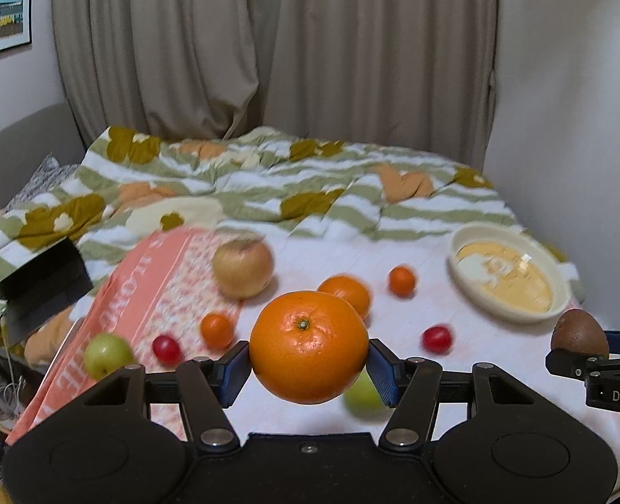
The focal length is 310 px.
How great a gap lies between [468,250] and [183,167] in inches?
37.78

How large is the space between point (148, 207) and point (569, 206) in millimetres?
1328

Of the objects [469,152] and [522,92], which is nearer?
[522,92]

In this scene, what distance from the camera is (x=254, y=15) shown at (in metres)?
1.102

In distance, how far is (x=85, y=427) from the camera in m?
0.051

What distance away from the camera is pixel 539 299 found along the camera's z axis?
1.171 feet

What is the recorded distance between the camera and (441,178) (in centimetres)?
107.4

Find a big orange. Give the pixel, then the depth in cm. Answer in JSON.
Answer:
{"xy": [310, 346], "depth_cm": 12.4}

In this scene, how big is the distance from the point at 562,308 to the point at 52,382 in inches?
23.15

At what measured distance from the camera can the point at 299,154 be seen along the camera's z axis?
122.1 centimetres

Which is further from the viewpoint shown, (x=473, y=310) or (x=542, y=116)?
(x=542, y=116)

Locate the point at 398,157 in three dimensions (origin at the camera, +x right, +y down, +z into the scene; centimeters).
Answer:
(37.7, -40.8, 126.6)

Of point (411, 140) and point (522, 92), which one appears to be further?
point (411, 140)

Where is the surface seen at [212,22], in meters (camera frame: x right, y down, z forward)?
(-0.414, -1.002, 1.041)

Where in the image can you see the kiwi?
(580, 333)

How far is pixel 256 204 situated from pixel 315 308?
30.97 inches

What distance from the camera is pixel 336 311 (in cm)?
13.7

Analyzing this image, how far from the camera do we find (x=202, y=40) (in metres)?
1.087

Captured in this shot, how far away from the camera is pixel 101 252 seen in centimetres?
73.7
